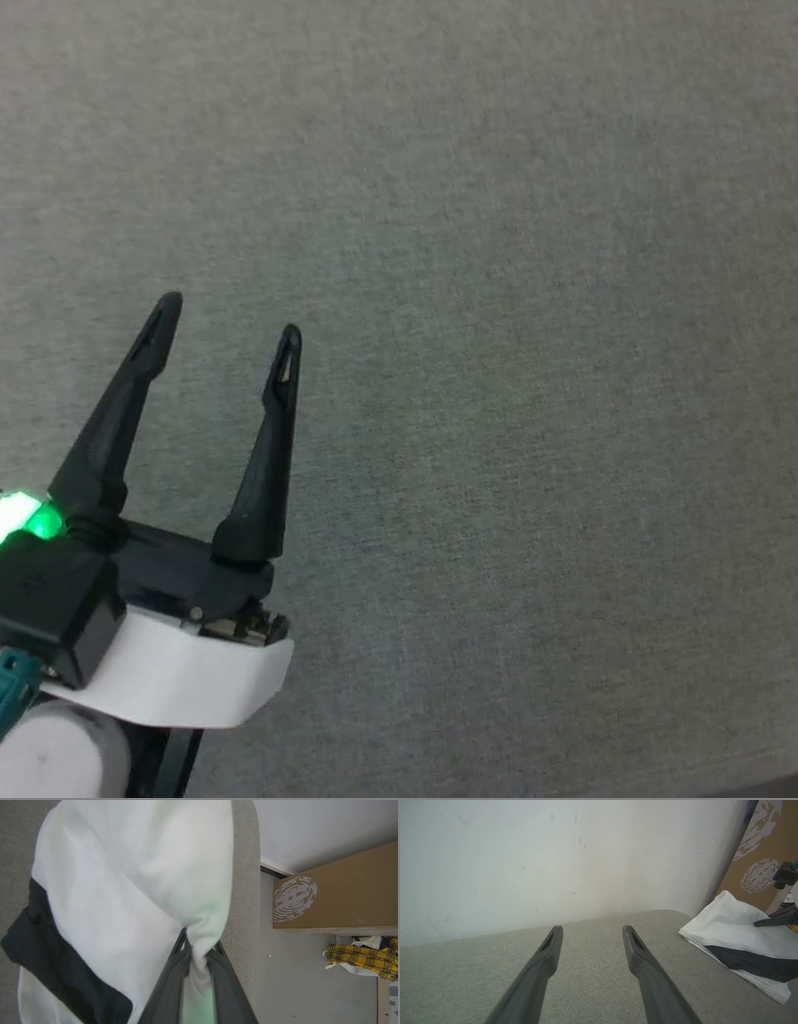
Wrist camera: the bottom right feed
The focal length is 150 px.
Q1. camera to the white wall at (x=555, y=862) longer than camera to the garment at (x=735, y=937)? Reply YES or NO.
A1. YES

Q2. Need to know how much deeper the surface at (x=629, y=860) is than the surface at (x=575, y=925). I need it in mm. Roughly is fine.
A2. 173 mm

Q3. What's the depth of the surface at (x=533, y=837) in this frame? I need it in mm. Roughly is fine.
A3. 400 mm

Q4. So how far away from us is the surface at (x=548, y=818) in this picture? I need it in mm. Roughly is fine.
A4. 396 mm

Q5. whats closer to the camera the surface at (x=471, y=830) or the surface at (x=597, y=860)
A5. The surface at (x=471, y=830)

Q6. I need the actual distance from the white wall at (x=555, y=862) to the surface at (x=629, y=860), not the on-screen one. I need it in mm. Roughly is fine.
A6. 272 mm

Q7. Distance from the surface at (x=533, y=837) to the garment at (x=735, y=937)? I need it in mm. Roughly is fine.
A7. 535 mm

Q8. How far away does the surface at (x=670, y=907) sit from the point where this was shot? I need it in mm. Roughly is fine.
A8. 839 mm

